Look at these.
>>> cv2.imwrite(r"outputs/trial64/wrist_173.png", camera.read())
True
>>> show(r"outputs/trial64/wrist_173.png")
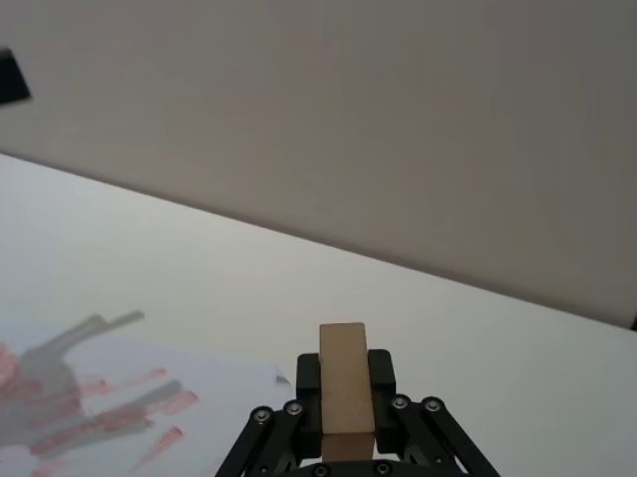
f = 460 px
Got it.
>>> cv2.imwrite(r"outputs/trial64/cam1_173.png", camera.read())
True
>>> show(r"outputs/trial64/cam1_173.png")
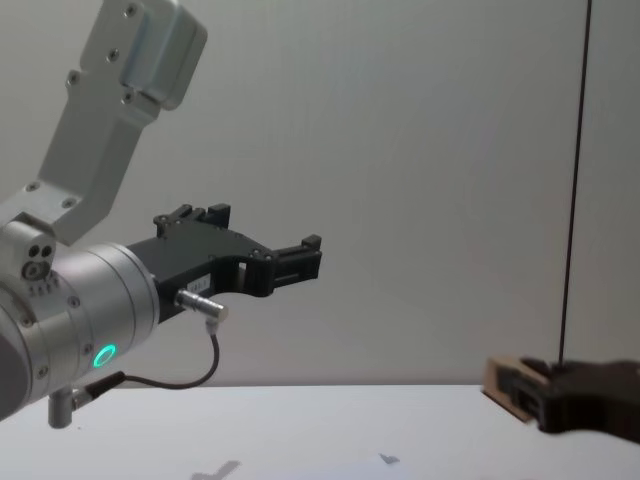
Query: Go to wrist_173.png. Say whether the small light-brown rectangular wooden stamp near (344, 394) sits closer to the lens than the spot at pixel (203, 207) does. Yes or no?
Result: Yes
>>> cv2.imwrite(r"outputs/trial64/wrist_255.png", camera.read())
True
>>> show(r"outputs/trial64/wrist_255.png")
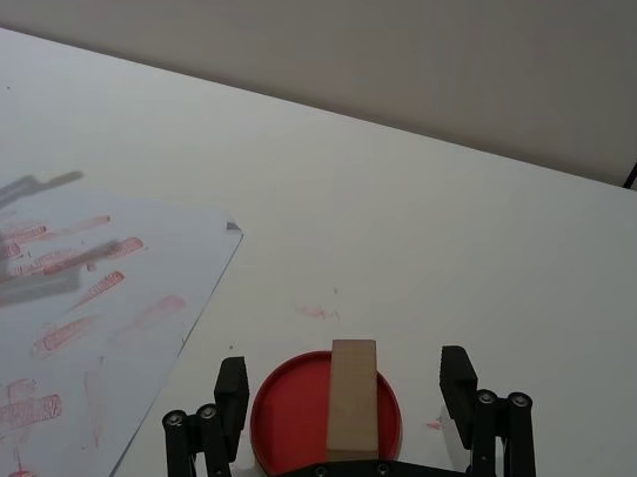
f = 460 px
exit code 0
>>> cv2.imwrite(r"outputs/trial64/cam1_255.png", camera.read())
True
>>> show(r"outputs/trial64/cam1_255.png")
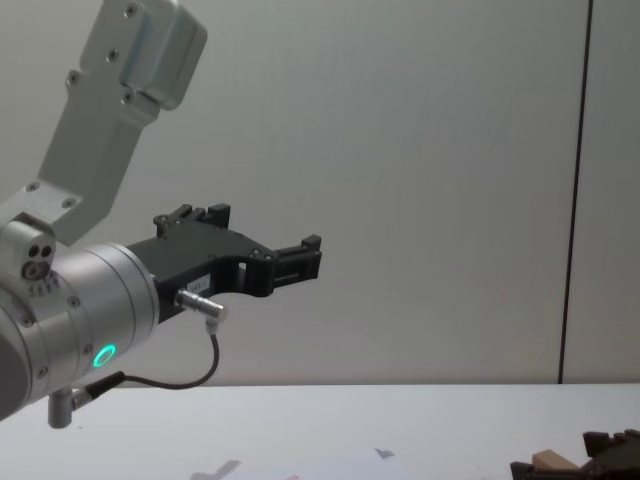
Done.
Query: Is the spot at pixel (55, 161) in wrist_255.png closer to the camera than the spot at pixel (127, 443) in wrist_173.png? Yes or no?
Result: No
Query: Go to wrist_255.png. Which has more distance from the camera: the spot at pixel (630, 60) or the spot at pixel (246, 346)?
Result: The spot at pixel (630, 60)
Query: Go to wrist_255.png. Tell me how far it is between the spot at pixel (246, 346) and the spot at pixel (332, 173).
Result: 13.5 cm
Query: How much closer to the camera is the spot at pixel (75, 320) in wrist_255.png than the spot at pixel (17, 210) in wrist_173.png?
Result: 20.0 cm
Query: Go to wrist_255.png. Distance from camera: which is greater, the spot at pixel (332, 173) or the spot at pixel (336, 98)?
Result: The spot at pixel (336, 98)
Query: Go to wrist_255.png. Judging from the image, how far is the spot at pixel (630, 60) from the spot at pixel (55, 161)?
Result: 39.3 cm
